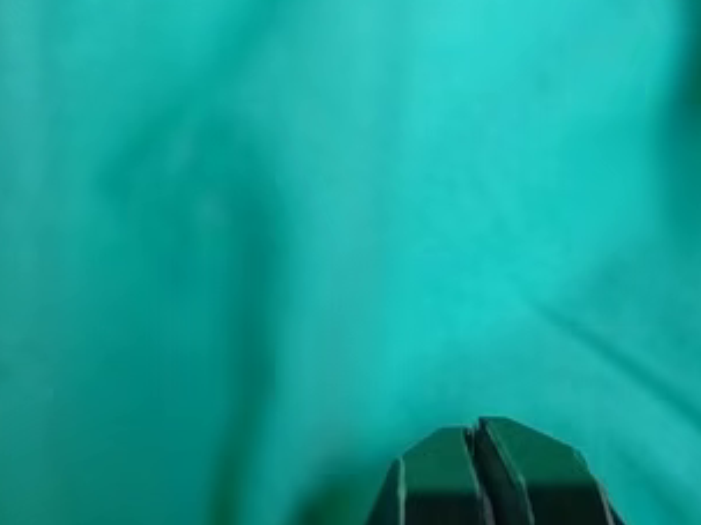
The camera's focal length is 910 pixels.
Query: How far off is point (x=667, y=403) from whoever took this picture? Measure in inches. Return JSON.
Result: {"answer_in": 4.0}
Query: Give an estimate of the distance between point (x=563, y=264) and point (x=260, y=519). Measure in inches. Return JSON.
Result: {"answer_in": 2.0}
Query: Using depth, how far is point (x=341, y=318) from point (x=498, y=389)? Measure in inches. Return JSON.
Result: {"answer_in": 0.8}
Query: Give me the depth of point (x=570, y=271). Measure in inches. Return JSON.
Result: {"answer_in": 4.3}
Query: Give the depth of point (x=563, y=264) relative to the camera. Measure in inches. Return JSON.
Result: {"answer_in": 4.4}
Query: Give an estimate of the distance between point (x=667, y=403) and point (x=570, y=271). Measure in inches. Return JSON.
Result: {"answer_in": 0.8}
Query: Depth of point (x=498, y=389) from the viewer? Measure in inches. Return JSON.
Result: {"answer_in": 3.9}
